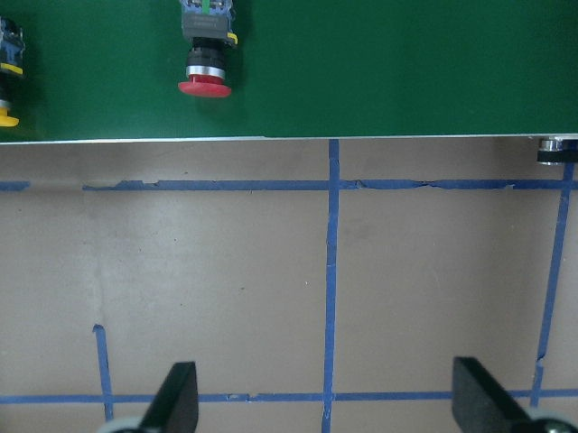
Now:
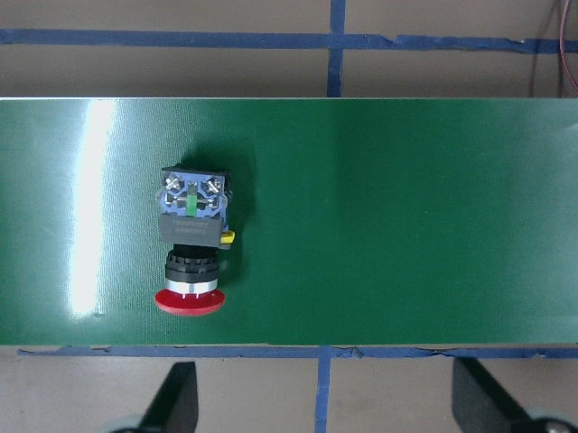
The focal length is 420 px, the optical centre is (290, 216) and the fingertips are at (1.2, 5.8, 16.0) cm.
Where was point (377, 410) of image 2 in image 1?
[378, 237]
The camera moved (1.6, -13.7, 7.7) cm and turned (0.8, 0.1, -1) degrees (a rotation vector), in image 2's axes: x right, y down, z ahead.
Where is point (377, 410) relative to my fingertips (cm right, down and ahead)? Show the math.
In image 1: (378, 237)
Lens distortion: small
Without the rotation = (378, 237) rotated by (-0.8, -0.1, 1) degrees = (377, 244)
Shift in y = 244 - 410 = -166 px
Pixels from centre = 244 - 216 = 28 px
Depth = (focal length * move down - pixels from centre * move ahead) / shift = (420 * (-13.7) - 28 * 7.7) / (-166) = (-5754 - 215.6) / (-166) = -5969.6 / (-166) = 36.0 cm
Right of the camera = (x - centre x) * depth / focal length = (377 - 290) * 36.0 / 420 = 7.5 cm
Down from the camera = (y - centre y) * depth / focal length = (410 - 216) * 36.0 / 420 = 16.6 cm
Offset = (right, down, depth) - fingertips = (7.5, 16.6, 36.0) - (1.2, 5.8, 16.0) = (6.3, 10.8, 20.0) cm
Between the fingers? no
